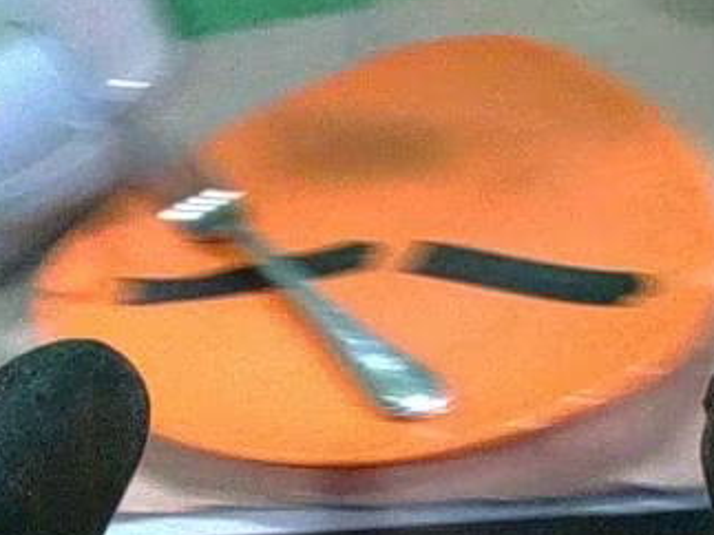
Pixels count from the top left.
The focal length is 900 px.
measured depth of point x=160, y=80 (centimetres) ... 44.5
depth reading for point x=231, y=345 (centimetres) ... 29.3
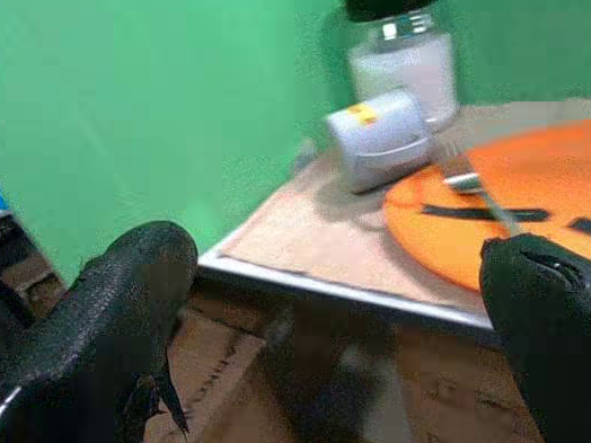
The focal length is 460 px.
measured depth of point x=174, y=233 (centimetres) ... 9.2
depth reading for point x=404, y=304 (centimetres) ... 29.9
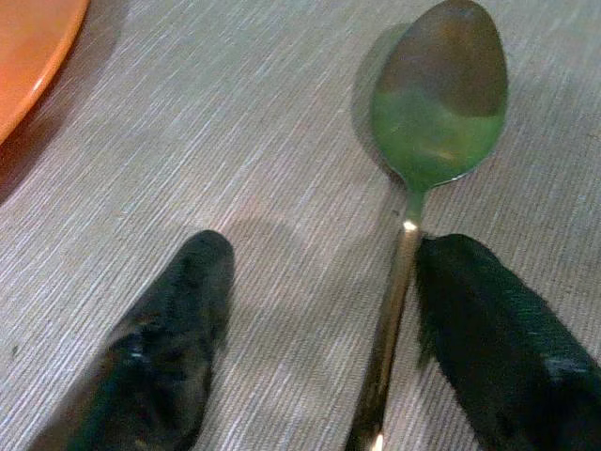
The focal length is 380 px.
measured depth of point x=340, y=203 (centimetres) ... 11.0
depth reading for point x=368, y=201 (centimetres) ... 10.9
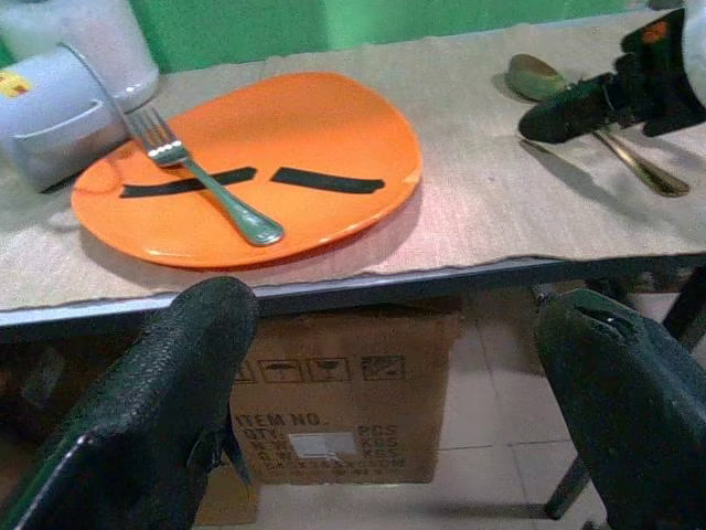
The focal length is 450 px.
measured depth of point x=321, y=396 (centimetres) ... 56.8
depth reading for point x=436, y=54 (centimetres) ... 42.6
